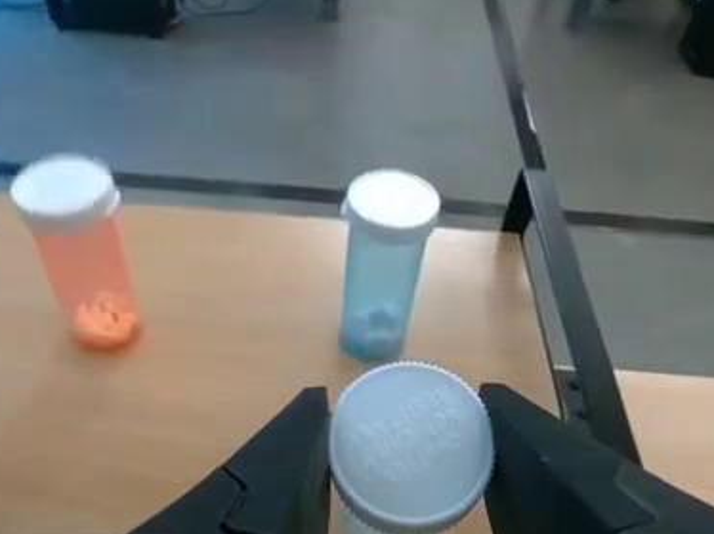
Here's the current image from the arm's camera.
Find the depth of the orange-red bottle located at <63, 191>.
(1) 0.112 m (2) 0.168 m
2

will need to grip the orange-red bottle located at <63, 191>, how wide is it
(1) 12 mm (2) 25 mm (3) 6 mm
2

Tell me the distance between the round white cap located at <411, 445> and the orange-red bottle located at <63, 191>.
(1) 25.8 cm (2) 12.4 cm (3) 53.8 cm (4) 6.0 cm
2

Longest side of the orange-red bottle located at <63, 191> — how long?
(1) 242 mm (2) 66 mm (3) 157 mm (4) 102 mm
2

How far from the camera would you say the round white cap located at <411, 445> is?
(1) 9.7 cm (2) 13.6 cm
1

